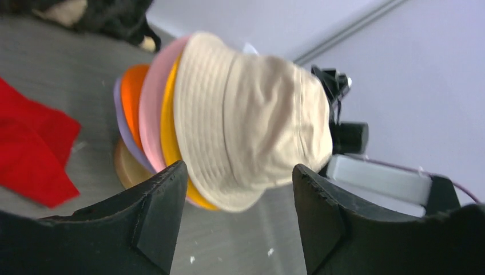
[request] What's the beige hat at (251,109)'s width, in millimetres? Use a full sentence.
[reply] Measured across, the beige hat at (251,109) comes to 177 mm.
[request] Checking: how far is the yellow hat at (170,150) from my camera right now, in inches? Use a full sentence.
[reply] Measured from the camera, the yellow hat at (170,150) is 10.2 in away.
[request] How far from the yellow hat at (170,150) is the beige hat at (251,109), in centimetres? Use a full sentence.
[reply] From the beige hat at (251,109) to the yellow hat at (170,150) it is 9.5 cm.
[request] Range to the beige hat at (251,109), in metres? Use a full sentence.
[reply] From the viewpoint of this photo, the beige hat at (251,109) is 0.244 m away.
